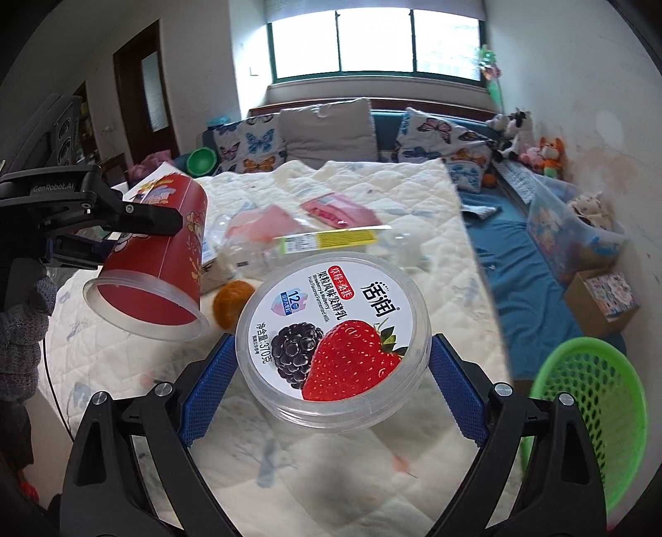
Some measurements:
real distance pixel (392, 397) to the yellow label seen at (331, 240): 19.6 centimetres
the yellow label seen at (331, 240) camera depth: 26.5 centimetres
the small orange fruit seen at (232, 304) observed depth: 24.0 centimetres
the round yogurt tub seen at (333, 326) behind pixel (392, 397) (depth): 2.2 centimetres
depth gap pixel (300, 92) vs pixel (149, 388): 178.2 centimetres
